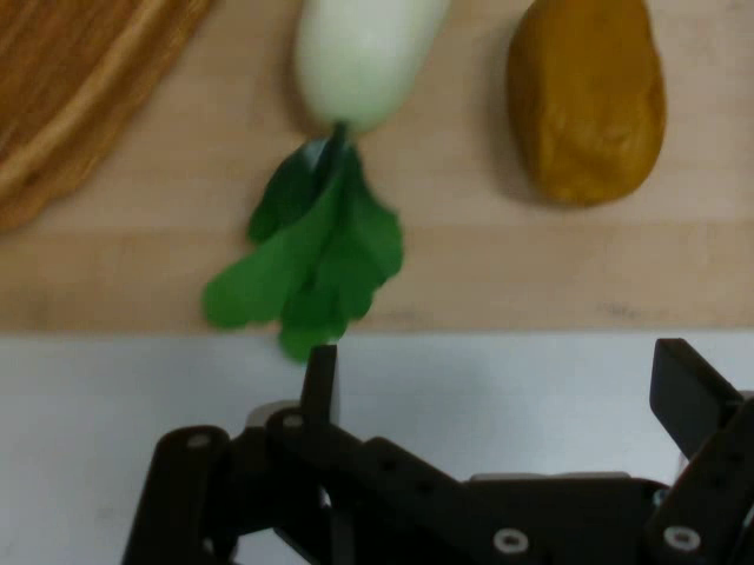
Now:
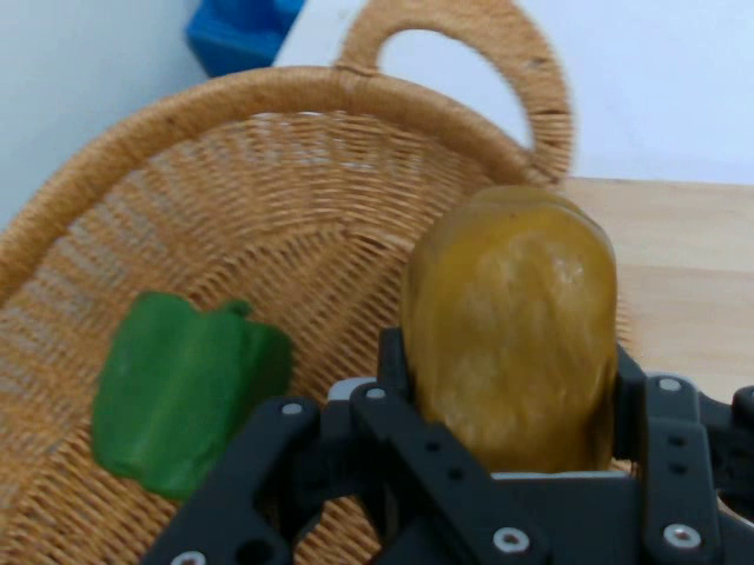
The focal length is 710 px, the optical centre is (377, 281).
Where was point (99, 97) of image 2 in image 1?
out of view
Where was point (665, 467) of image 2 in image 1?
on the gripper
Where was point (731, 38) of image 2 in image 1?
out of view
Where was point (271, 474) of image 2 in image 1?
on the gripper
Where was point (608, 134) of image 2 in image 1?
out of view
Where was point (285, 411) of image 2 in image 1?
on the gripper
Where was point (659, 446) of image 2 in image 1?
on the gripper
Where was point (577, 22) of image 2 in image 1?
out of view
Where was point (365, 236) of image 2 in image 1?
out of view
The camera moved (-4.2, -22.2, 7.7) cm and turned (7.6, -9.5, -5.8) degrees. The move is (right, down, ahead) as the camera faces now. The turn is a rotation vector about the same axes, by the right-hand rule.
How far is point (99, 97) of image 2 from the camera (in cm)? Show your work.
Match in image 1: out of view, so can't triangulate
Estimated depth ~ 58.2 cm
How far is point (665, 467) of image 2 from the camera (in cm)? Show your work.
Match in image 1: it moves with the camera, so can't triangulate
Estimated depth ~ 11.2 cm
